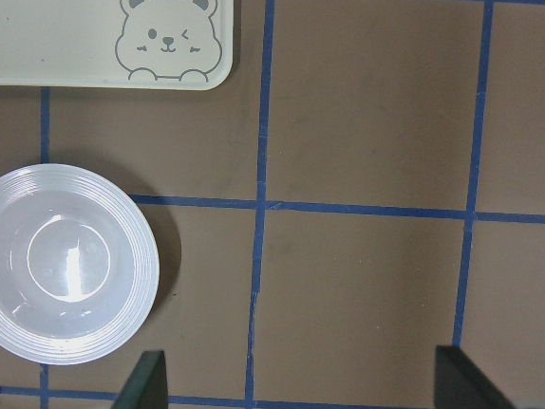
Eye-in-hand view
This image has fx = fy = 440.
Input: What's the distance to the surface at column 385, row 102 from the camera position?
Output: about 49.0 cm
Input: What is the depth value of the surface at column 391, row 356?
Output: about 52.5 cm
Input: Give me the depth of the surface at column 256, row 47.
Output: about 48.1 cm
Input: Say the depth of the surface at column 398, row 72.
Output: about 48.6 cm
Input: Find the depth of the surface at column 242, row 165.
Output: about 49.7 cm
